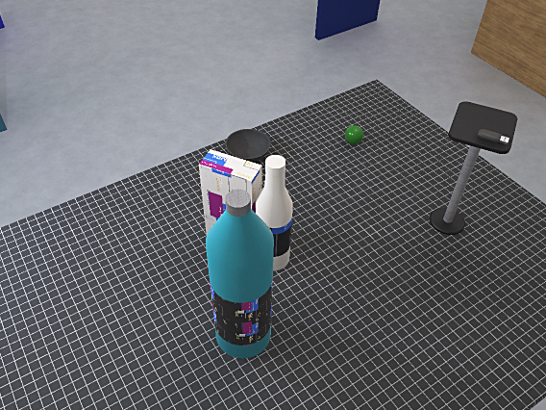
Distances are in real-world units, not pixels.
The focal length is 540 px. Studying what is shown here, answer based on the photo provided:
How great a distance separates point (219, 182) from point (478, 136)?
0.41 m

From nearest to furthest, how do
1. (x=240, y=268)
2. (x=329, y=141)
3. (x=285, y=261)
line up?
(x=240, y=268) < (x=285, y=261) < (x=329, y=141)

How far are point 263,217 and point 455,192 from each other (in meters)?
0.36

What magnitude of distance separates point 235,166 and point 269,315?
0.24 m

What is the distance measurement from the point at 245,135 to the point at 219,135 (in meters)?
1.22

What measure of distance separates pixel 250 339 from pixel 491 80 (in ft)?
7.66

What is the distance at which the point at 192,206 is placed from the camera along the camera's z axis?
1.05m

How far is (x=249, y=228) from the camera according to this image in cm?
65.5

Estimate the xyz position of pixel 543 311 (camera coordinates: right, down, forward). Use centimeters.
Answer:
(44.5, 17.5, 90.7)

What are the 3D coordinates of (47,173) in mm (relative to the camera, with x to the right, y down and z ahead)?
(-918, -127, 2183)

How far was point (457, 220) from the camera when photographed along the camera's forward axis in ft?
3.38

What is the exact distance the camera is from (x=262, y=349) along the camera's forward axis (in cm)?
84.5

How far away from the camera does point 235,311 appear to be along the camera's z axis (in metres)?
0.74

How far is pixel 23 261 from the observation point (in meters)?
0.95

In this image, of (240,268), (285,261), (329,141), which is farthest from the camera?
(329,141)

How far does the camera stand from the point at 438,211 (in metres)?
1.04

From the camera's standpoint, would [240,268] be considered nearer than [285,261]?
Yes

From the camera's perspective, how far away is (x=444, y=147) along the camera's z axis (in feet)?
3.88

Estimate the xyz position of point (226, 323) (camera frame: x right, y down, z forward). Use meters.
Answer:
(-0.067, 0.169, 0.774)

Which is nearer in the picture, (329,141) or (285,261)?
(285,261)

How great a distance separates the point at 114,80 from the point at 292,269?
2005 mm

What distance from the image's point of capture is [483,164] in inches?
45.28
